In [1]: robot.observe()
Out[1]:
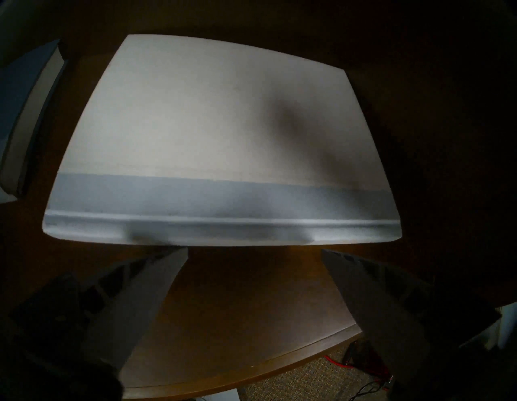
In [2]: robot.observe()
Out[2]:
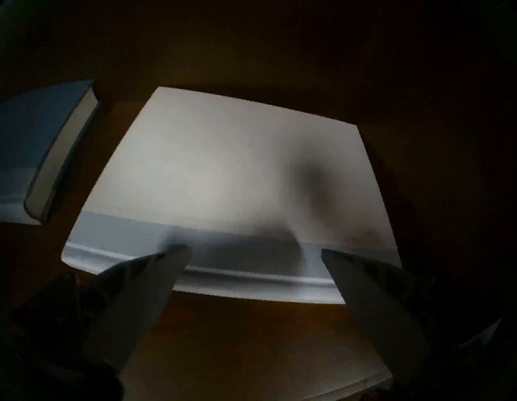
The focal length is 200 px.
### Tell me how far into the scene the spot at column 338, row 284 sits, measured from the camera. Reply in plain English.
9 centimetres, roughly.

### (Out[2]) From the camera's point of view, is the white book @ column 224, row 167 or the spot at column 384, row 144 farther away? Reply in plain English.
Probably the spot at column 384, row 144.

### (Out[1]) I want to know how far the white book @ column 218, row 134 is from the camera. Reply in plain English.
Close to 13 centimetres.

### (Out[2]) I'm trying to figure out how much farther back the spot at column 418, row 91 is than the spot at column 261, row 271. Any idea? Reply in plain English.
2 centimetres behind.

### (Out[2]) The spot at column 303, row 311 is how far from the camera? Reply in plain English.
I'd estimate 13 centimetres.

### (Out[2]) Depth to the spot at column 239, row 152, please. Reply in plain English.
15 centimetres.

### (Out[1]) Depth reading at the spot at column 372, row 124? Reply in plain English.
I'd say 19 centimetres.

